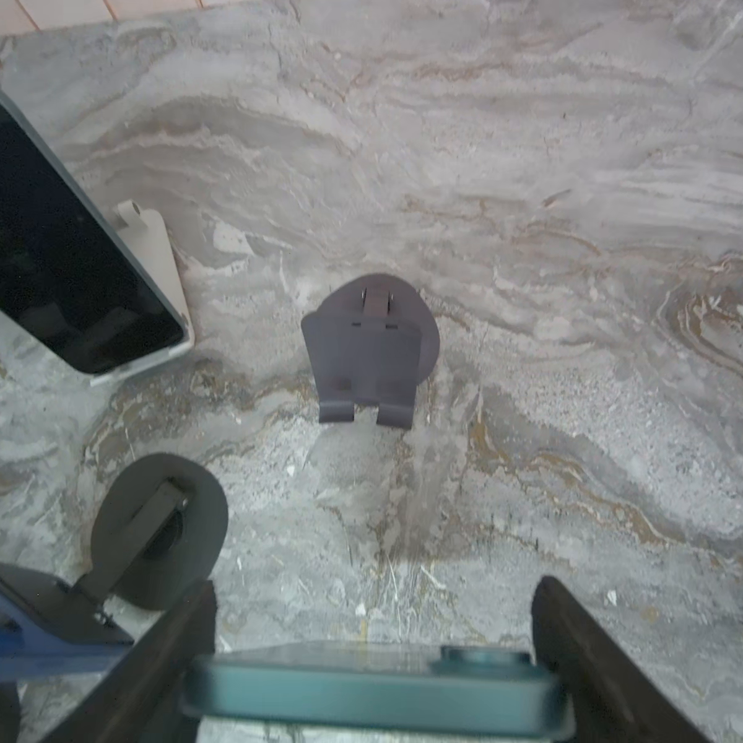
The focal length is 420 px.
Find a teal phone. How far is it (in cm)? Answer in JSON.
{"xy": [452, 690], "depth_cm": 6.8}
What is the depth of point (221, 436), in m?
0.271
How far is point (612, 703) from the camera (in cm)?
6.5
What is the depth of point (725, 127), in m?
0.304
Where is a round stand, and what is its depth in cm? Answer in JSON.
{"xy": [179, 555], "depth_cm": 25.4}
